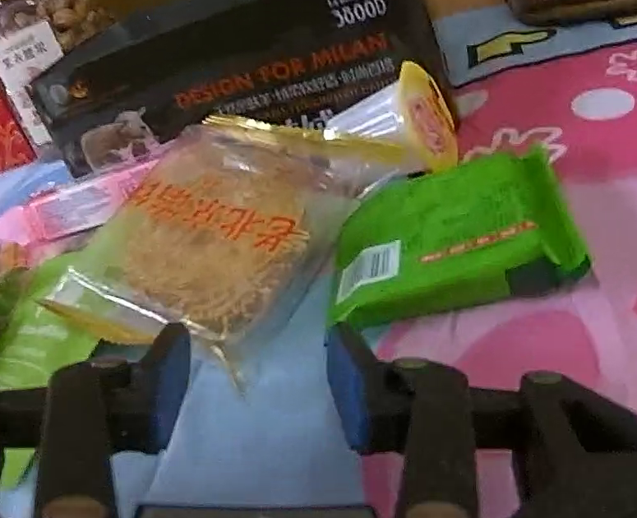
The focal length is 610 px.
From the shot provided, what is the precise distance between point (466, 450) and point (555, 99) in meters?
0.215

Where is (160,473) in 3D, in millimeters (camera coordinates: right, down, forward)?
(-45, 64, 167)

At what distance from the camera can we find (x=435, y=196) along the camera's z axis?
193mm

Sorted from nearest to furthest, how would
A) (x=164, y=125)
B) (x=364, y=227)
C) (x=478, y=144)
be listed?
(x=364, y=227)
(x=478, y=144)
(x=164, y=125)

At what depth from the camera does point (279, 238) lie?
0.186m

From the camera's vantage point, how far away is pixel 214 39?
0.246 metres

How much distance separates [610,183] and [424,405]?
0.471 ft

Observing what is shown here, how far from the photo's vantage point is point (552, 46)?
29.7 cm

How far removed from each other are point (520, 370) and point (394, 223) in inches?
2.49

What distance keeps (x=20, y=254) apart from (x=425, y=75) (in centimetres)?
22.8

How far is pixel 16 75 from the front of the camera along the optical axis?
1.296 ft

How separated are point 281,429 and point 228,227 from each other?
0.066 m

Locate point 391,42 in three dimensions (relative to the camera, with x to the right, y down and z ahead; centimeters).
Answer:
(3.1, -8.7, 23.6)

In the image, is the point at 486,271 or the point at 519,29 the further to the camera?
the point at 519,29

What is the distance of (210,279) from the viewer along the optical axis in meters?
0.184

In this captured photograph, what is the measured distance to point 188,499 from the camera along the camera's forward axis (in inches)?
6.20

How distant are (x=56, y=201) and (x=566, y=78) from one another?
256mm

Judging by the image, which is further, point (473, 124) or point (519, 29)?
point (519, 29)

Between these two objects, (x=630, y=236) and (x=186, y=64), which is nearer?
(x=630, y=236)

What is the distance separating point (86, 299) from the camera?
0.628ft

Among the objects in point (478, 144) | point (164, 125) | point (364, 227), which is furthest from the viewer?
point (164, 125)

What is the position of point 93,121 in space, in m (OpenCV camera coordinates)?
(-0.111, -0.067, 0.282)

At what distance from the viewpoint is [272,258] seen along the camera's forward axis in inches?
7.21
